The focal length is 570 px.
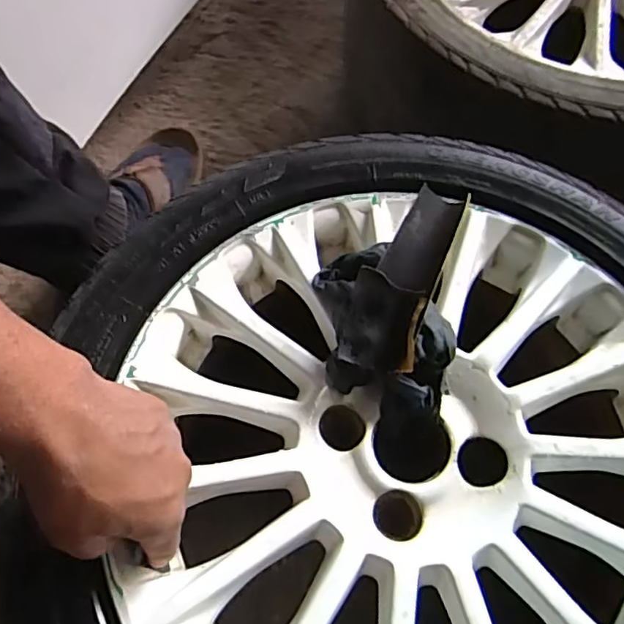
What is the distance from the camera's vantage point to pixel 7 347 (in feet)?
0.79

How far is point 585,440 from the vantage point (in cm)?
40.5

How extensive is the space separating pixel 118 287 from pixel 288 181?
169 millimetres

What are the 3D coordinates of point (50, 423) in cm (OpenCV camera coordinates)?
(-11.6, 4.9, 25.2)

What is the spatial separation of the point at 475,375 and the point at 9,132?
40.8 centimetres

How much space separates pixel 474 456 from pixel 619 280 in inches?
7.70

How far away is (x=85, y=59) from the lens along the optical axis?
64.9 cm

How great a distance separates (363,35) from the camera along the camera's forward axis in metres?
0.69

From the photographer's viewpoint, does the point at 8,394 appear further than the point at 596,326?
No

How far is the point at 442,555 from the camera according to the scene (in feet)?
1.21

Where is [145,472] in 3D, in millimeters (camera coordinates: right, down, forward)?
(-88, 84, 299)

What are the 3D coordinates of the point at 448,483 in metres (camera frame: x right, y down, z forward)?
(0.095, 0.120, 0.398)

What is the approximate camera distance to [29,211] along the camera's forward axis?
0.48 metres

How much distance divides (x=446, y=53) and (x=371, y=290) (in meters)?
0.30

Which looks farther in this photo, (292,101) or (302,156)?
(292,101)

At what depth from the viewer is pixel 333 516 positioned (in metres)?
0.38

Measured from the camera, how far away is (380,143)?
515 mm

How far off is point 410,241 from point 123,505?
0.855ft

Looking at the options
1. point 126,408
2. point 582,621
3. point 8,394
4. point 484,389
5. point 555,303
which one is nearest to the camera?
point 8,394

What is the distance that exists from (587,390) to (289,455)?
0.764ft

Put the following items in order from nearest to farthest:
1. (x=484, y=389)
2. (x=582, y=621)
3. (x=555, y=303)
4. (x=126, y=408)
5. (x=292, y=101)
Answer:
1. (x=126, y=408)
2. (x=582, y=621)
3. (x=484, y=389)
4. (x=555, y=303)
5. (x=292, y=101)

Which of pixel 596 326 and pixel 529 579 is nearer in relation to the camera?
pixel 529 579

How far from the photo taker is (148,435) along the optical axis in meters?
0.31
